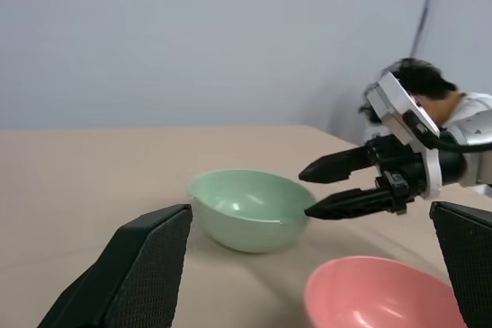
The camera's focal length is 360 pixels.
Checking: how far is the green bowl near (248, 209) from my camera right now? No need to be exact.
44 centimetres
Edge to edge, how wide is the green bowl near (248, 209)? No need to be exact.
12 centimetres
